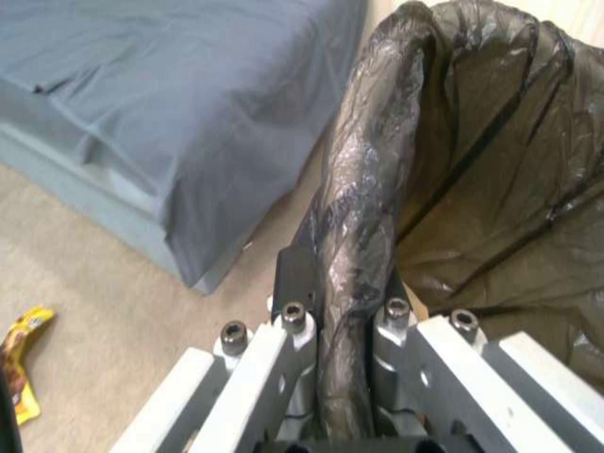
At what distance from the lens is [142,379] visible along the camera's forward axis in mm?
503

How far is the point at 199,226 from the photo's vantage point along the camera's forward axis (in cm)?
42.5

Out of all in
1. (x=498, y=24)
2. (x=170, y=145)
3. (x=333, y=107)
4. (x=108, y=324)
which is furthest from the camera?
(x=333, y=107)

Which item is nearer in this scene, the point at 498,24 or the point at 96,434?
the point at 498,24

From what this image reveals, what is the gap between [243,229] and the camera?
51.0 centimetres

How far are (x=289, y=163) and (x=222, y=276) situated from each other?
0.216 meters

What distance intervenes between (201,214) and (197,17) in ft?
1.065

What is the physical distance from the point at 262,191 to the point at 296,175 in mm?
106

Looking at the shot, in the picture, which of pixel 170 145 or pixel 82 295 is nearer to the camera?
pixel 170 145

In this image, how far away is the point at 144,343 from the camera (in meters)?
0.537

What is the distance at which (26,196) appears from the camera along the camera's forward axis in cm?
76.7

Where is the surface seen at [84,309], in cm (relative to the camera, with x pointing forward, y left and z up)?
(57.8, 40.7, -10.8)

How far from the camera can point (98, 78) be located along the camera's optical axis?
447mm

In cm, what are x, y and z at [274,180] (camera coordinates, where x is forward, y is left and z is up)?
(54.1, 4.7, 6.7)

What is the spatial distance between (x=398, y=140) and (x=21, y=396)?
0.653 metres

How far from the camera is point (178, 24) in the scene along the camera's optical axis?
21.90 inches

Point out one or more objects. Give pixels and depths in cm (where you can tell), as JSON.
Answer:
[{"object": "trash bin", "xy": [491, 158]}, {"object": "yellow wrapper", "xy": [18, 352], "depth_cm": 52.7}]

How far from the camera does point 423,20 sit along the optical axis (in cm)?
15.0
